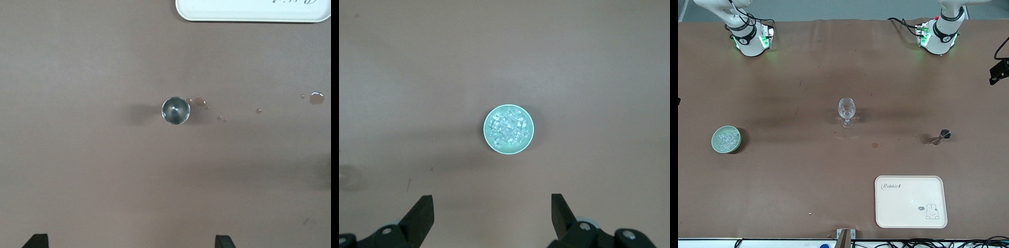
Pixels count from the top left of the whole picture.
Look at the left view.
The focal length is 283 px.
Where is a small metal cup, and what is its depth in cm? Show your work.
Location: (175, 110)
Opposite edges: (161, 110), (190, 110)
Size in the image = 190 - 161 = 29 px
Physical size ~ 4.8 cm
Depth = focal length * physical size / size in the image = 283 * 4.8 / 29 = 46.8 cm
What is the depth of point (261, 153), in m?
0.602
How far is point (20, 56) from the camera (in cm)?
57.6
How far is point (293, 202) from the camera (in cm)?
62.1
